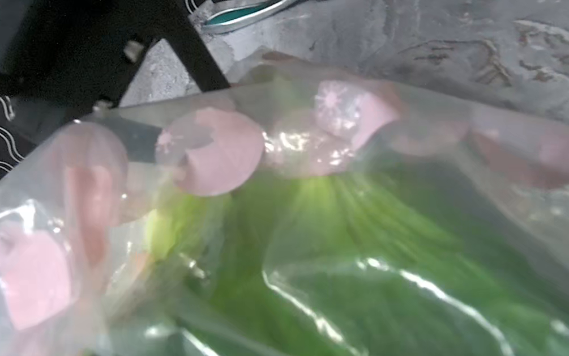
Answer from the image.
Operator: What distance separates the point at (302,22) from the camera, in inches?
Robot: 12.2 inches
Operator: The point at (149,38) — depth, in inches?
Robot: 5.3 inches
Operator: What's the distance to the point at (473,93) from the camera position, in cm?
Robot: 20.3 centimetres
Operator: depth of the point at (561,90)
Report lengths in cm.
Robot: 18.5 centimetres
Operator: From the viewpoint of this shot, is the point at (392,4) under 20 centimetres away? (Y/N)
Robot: N
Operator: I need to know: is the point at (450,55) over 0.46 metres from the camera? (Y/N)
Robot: N
